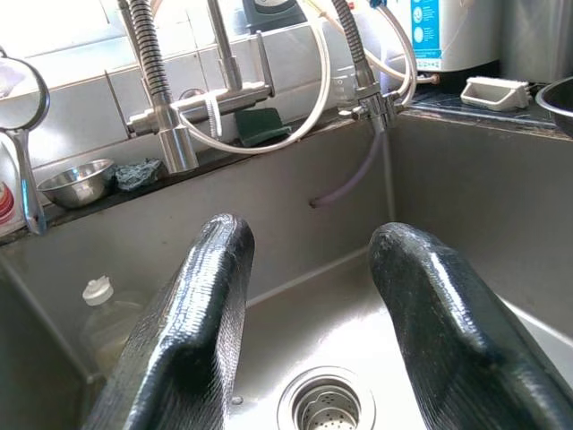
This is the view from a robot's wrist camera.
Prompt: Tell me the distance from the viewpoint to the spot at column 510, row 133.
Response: about 360mm

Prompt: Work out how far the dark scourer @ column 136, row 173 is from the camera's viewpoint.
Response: about 430mm

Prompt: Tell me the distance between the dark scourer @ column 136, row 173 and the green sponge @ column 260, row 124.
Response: about 178mm

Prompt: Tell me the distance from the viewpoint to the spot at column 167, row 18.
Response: about 452mm

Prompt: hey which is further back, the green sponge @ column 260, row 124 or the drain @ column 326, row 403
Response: the green sponge

